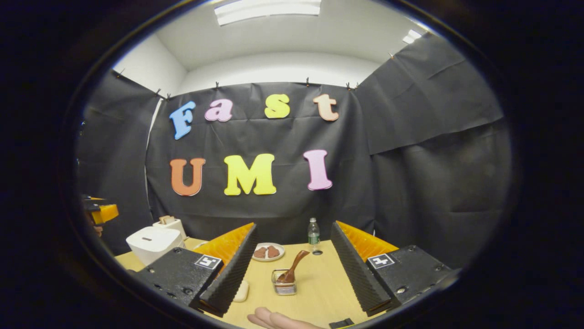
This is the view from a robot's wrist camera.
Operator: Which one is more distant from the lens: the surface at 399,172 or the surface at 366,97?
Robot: the surface at 366,97
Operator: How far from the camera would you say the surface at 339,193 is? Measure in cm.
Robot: approx. 98.5 centimeters
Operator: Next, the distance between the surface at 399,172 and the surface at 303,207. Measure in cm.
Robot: approx. 68.6 centimeters
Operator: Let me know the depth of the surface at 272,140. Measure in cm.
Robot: approx. 102.4 centimeters
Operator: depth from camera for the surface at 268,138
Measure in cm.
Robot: approx. 102.3 centimeters
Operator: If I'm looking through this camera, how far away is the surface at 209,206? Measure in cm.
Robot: approx. 87.1 centimeters
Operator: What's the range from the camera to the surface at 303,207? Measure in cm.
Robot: approx. 94.3 centimeters
